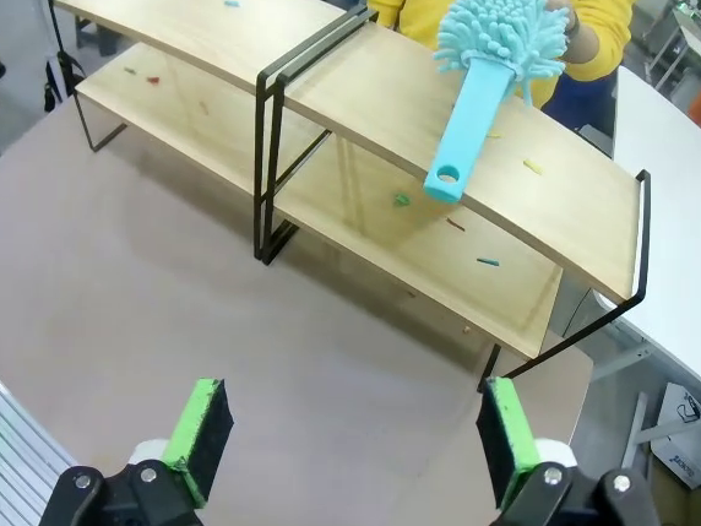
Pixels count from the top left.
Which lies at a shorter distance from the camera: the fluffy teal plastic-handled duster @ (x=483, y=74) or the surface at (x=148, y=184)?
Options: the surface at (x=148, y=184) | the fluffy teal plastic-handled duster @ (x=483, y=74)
the fluffy teal plastic-handled duster @ (x=483, y=74)
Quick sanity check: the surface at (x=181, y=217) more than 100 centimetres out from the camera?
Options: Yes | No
No
